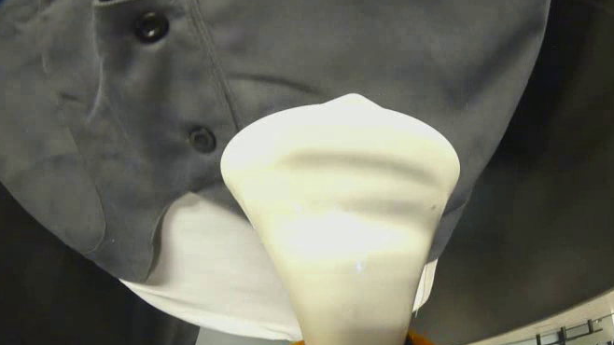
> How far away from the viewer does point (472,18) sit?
4.2 in
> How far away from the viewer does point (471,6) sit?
4.1 in
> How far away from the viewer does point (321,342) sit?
4.0 in
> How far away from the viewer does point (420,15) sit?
4.2 in
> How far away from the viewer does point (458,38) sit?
4.5 in
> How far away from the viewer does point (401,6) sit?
4.2 in
